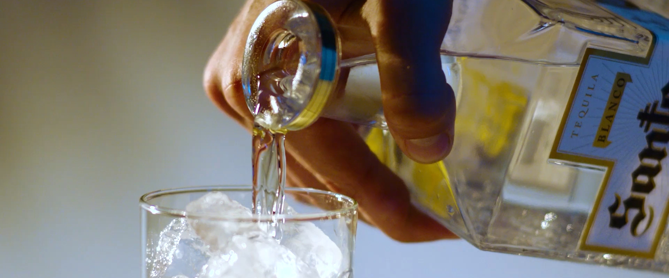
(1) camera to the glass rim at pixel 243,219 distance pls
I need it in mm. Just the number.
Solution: 326
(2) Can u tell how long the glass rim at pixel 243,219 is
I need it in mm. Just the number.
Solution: 80
